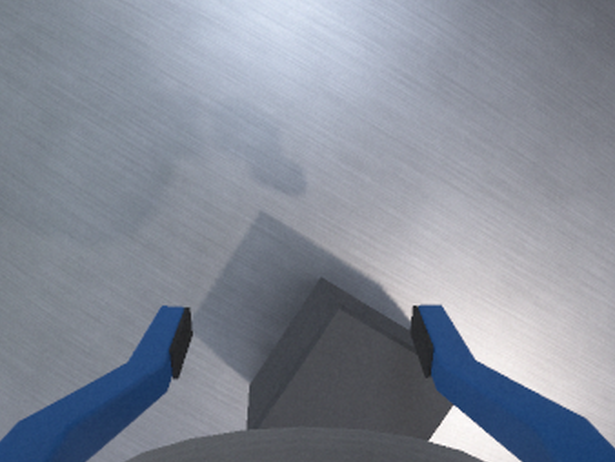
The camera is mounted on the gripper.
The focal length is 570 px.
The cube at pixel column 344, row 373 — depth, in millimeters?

Roughly 179 mm.

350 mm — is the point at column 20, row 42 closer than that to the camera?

Yes.

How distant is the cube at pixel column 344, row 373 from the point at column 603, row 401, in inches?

Roughly 6.1 in.

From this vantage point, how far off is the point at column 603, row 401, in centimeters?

Roughly 24.7 cm.

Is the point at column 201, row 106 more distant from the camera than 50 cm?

No.

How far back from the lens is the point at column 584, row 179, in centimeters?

Roughly 23.8 cm.

